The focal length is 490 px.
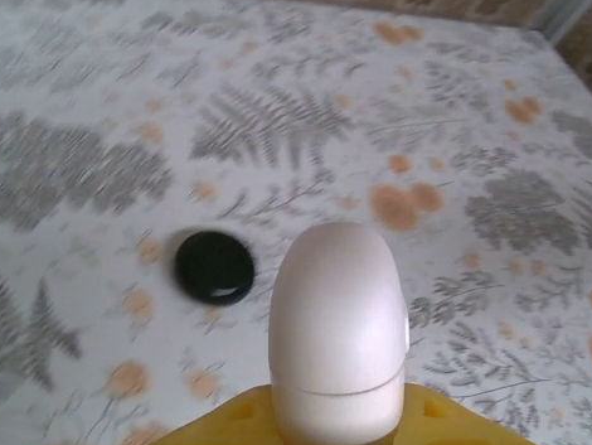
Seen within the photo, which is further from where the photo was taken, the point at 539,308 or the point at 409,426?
the point at 539,308

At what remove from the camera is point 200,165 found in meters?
0.35

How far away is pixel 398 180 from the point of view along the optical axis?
1.383 feet

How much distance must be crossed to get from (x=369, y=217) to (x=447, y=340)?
0.361ft

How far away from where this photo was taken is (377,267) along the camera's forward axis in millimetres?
71

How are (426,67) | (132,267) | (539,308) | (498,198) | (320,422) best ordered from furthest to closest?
(426,67) > (498,198) > (539,308) > (132,267) > (320,422)

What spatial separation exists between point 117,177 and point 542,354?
0.34 meters

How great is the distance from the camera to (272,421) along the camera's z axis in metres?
0.07

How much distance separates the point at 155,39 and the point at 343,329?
0.40 metres

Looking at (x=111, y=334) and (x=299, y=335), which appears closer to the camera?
(x=299, y=335)

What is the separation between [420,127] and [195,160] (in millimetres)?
236

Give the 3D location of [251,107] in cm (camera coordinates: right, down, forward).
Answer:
(-3.6, -9.4, 40.8)

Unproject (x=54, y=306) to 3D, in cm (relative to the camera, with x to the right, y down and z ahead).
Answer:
(-12.6, 4.4, 26.3)

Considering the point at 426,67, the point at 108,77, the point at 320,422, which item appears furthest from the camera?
the point at 426,67

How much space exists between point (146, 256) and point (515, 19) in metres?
0.74

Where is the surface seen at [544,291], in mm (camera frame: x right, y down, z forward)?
(215, 60, 409)

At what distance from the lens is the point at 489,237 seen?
0.42 m

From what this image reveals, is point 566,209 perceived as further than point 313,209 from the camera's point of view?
Yes

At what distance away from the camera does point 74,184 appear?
0.31m

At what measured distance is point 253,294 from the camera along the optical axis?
1.011 feet

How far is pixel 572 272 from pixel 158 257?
1.206 feet

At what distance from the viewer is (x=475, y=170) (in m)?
0.47

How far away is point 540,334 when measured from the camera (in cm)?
37.7
